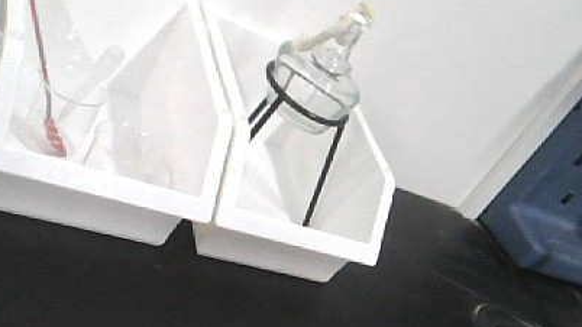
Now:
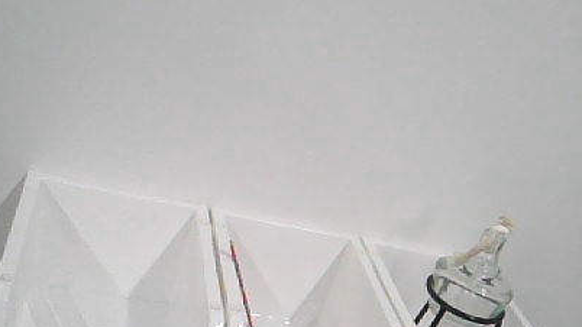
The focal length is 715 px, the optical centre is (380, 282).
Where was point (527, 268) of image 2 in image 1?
[385, 86]
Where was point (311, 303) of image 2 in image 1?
[133, 70]
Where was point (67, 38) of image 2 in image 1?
out of view
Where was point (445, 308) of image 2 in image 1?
[282, 98]
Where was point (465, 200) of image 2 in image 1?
out of view
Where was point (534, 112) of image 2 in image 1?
out of view
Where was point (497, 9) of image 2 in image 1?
out of view
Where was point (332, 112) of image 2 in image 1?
out of view
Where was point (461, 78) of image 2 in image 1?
out of view
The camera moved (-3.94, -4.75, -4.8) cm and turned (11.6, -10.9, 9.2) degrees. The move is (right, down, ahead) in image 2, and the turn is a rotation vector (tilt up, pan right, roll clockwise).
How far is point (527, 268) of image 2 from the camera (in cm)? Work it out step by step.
In image 1: (385, 86)
Lens distortion: small
Without the rotation = (385, 86) rotated by (-11.6, 10.9, -9.2) degrees = (501, 224)
Shift in y = 224 - 268 = -44 px
Pixels from centre = 224 - 282 = -58 px
Depth = (focal length * move down - pixels from centre * move ahead) / shift = (715 * (-4.75) - (-58) * (-4.8)) / (-44) = (-3396.25 - 278.4) / (-44) = -3674.65 / (-44) = 83.5 cm
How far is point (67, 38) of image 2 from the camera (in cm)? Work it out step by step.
In image 1: out of view, so can't triangulate
Depth ~ 57.4 cm
